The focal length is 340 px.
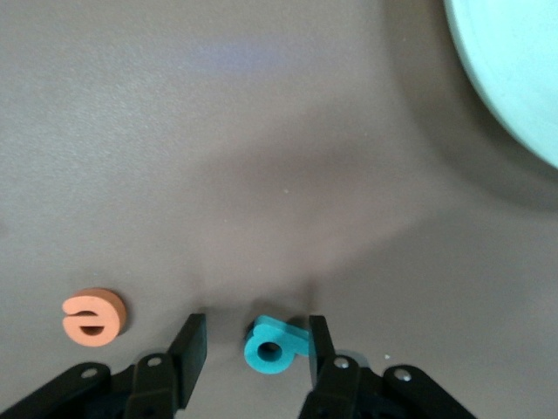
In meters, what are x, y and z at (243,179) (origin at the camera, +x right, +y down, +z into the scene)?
(-0.016, -0.014, 0.149)

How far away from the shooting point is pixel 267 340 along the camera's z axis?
6.20 inches

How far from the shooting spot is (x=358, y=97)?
0.472 ft

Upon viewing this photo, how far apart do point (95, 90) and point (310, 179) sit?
9.7 cm

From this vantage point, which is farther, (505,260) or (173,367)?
(505,260)

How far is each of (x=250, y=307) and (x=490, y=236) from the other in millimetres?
119

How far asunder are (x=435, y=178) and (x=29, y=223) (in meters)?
0.182

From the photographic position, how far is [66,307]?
149 millimetres

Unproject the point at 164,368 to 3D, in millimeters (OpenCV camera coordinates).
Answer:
(-39, 53, 112)

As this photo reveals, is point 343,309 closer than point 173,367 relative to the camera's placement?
No

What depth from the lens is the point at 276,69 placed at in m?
0.140

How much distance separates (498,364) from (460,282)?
0.175 feet

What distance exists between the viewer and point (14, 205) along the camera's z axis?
146mm

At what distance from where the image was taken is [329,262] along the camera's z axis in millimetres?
159

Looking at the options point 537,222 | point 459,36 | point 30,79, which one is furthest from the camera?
point 537,222

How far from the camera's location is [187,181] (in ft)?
0.484

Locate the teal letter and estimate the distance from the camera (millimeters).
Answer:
(272, 346), 165 millimeters

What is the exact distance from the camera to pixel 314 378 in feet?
0.436
